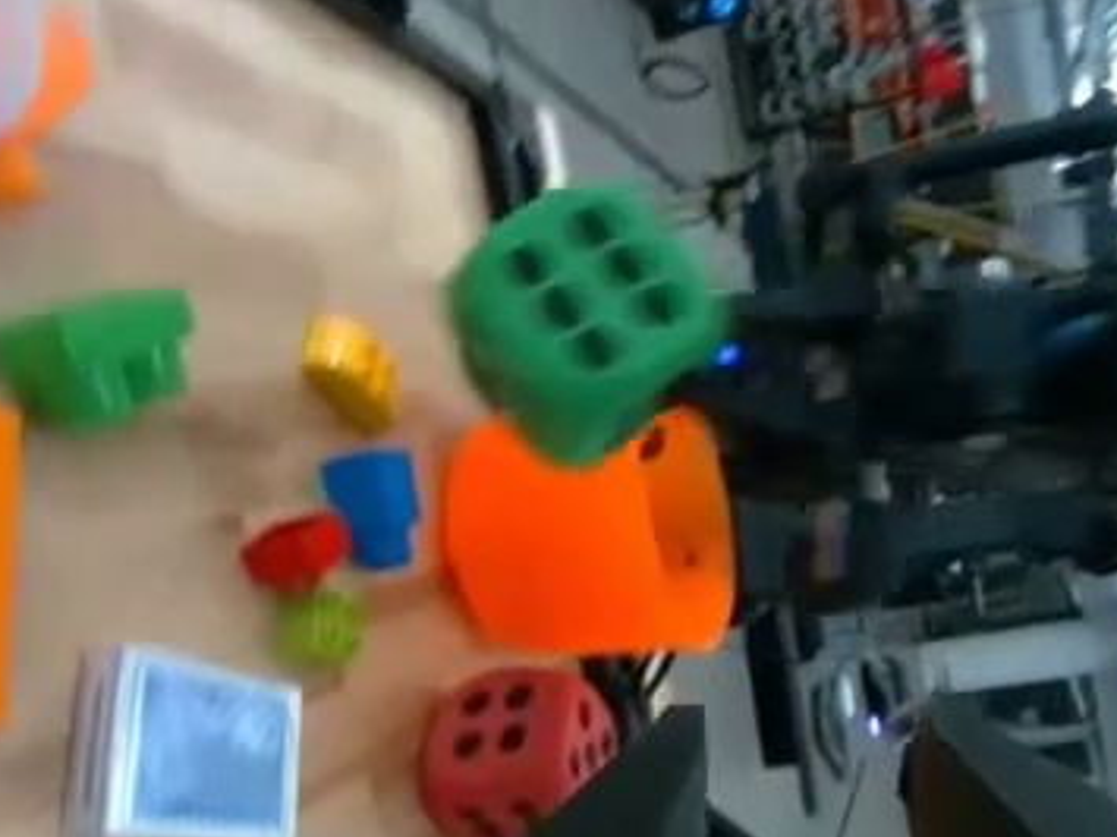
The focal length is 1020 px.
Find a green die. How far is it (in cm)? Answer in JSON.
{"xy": [583, 303], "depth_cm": 35.6}
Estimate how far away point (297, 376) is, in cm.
48.8
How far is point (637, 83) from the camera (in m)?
4.713
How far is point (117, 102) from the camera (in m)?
0.406
